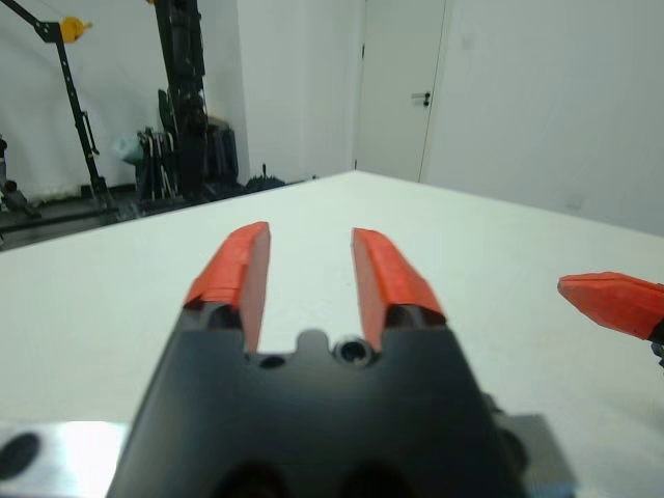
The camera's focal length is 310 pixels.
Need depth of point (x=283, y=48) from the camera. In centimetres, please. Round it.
286 centimetres

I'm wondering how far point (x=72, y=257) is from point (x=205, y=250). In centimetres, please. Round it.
18 centimetres

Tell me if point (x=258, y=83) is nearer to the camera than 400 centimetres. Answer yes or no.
yes

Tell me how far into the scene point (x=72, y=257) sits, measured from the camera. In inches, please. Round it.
17 inches

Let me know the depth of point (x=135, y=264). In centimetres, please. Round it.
43 centimetres

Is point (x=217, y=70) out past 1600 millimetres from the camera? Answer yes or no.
yes

